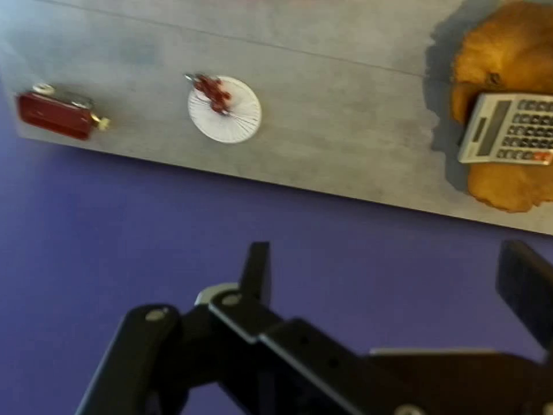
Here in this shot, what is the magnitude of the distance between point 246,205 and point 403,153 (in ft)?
0.850

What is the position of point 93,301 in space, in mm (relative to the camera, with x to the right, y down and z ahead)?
(-226, 117, 539)

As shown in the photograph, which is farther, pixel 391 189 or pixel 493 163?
pixel 391 189

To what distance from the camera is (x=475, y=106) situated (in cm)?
52.6

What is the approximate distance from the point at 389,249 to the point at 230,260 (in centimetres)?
24.7

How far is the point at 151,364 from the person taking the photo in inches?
3.65

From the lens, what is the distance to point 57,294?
1.771 feet

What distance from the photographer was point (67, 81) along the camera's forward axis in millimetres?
611

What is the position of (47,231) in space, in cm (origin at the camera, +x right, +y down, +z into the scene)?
(-31.3, 3.4, 60.3)

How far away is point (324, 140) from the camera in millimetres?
641

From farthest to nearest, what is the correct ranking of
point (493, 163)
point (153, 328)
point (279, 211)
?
point (279, 211), point (493, 163), point (153, 328)

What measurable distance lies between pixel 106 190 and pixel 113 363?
61.7cm

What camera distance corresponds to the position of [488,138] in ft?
1.808

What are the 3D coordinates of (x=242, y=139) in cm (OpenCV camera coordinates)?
(-5.1, -10.3, 64.4)

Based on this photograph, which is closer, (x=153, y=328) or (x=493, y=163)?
(x=153, y=328)

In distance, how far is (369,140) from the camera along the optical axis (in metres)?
0.630

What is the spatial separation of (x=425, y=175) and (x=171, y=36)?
1.389 ft

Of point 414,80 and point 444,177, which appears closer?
point 414,80

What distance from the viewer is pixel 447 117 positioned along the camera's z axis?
23.13 inches

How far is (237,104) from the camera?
0.610 m

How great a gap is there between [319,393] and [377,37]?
532 mm

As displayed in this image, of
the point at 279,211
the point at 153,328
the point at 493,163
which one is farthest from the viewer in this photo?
the point at 279,211

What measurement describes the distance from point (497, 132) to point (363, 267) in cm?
26.3
